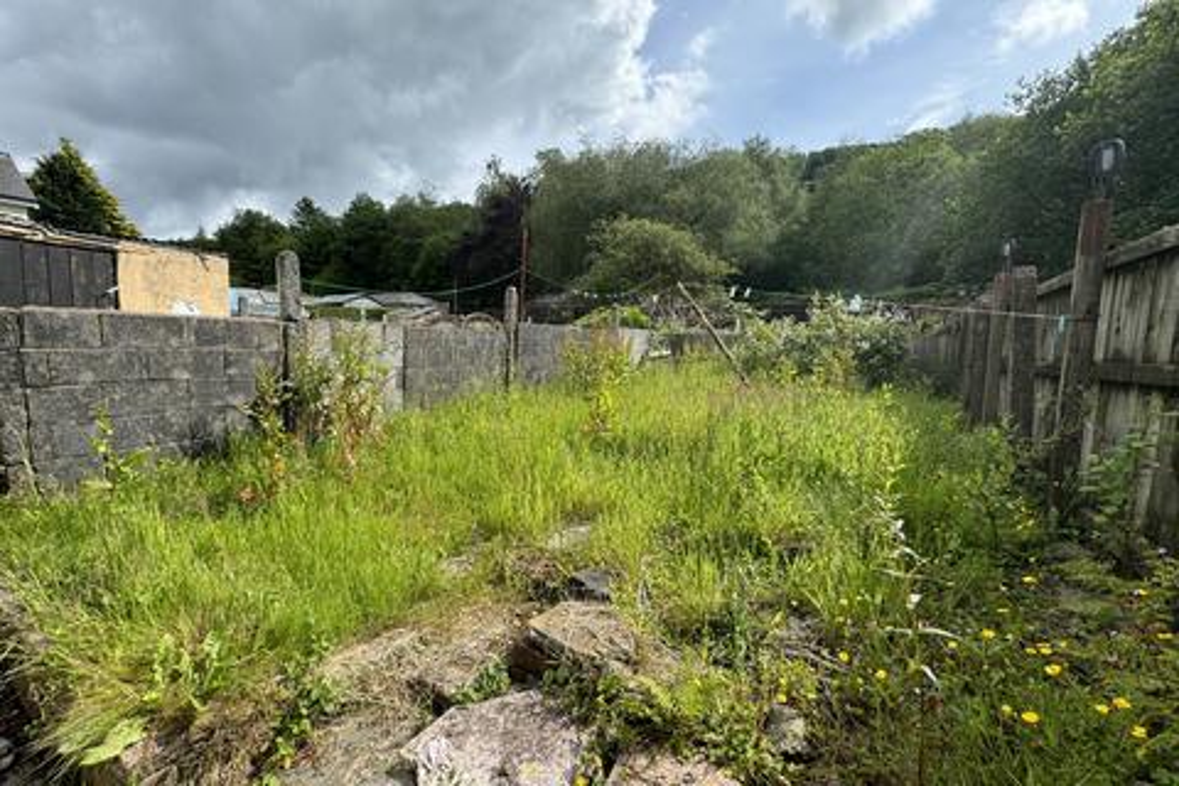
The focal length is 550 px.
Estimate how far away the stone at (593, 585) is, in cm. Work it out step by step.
Endpoints: (571, 586), (612, 586)
Real span ≈ 16.2 cm
Span in the image = 612 − 571 = 41 px
Distance = focal length × real span / span in the image = 550 × 16.2 / 41 = 217.3 cm
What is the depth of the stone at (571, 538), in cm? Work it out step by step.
Endpoints: (545, 544), (591, 528)
Real span ≈ 23.3 cm
Span in the image = √((591 − 545)² + (544 − 528)²) = 49 px
Distance = focal length × real span / span in the image = 550 × 23.3 / 49 = 261.5 cm
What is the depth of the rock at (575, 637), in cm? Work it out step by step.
Endpoints: (527, 621), (637, 648)
Real span ≈ 35.9 cm
Span in the image = √((637 − 527)² + (648 − 621)²) = 113 px
Distance = focal length × real span / span in the image = 550 × 35.9 / 113 = 174.7 cm
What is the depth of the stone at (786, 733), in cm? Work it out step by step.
Endpoints: (785, 704), (785, 756)
Real span ≈ 13.6 cm
Span in the image = 756 − 704 = 52 px
Distance = focal length × real span / span in the image = 550 × 13.6 / 52 = 143.8 cm
